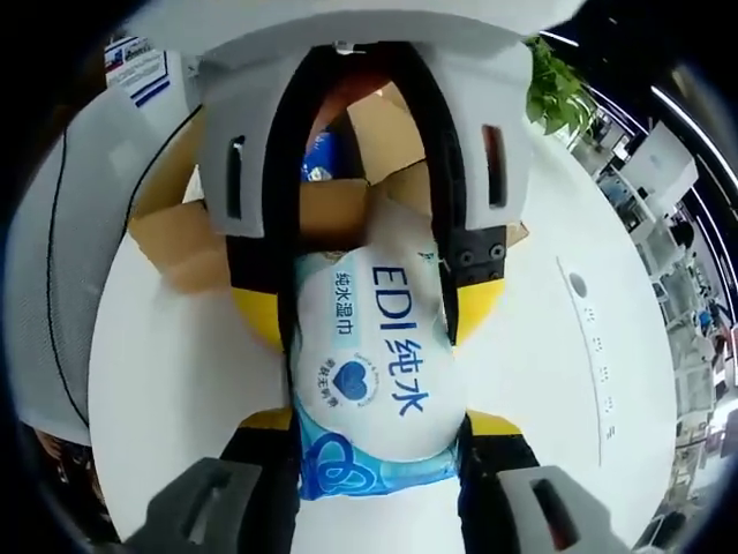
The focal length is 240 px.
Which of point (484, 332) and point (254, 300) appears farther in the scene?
point (484, 332)

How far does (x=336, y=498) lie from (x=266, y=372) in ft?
0.33

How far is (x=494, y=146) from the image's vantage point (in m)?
0.06

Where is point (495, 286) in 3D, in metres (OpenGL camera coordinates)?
(0.045, 0.004, -0.087)

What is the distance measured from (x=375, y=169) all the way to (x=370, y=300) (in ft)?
0.27

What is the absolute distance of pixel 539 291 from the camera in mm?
229

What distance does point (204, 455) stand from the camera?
0.11 m

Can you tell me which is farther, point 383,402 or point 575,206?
point 575,206

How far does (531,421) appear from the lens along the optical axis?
6.48 inches

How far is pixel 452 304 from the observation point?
0.317ft

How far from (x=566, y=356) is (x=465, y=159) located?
25.1cm

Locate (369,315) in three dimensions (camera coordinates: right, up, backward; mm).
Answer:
(-4, -8, -105)

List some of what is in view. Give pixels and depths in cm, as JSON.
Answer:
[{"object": "pack", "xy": [369, 368], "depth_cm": 9.5}]

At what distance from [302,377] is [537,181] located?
50.5 centimetres

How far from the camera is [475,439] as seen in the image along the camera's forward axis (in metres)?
0.07

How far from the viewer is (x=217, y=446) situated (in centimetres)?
11.6

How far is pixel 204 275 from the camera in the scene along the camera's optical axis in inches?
5.81

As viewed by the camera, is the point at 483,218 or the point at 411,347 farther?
the point at 411,347
